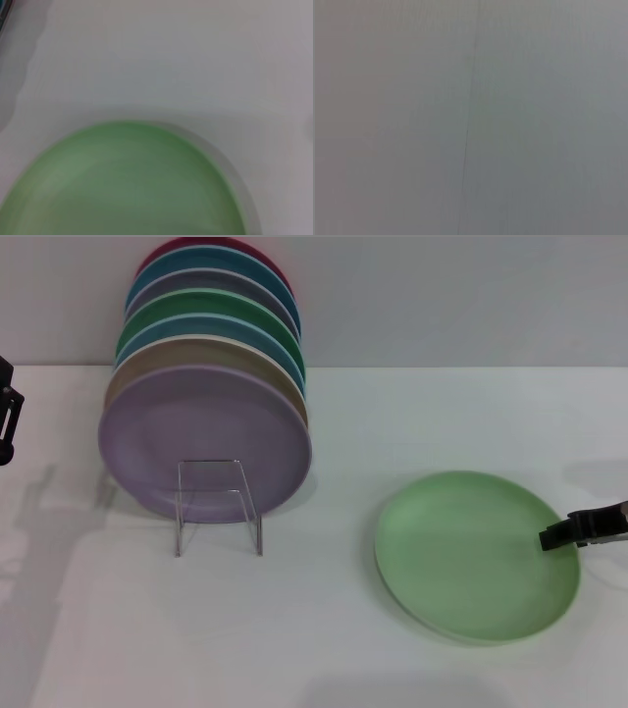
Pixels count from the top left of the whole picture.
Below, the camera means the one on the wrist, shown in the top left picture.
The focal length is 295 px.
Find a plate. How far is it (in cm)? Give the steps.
Pixel: (123, 186)
Endpoints: (20, 178), (240, 178)
Apparent size = 240 - 20 = 220 px
Actual size ~ 20.9 cm
Distance = focal length * actual size / apparent size = 295 * 20.9 / 220 = 28.0 cm
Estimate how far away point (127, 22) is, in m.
0.333
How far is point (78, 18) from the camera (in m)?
0.354
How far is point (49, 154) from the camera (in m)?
0.295
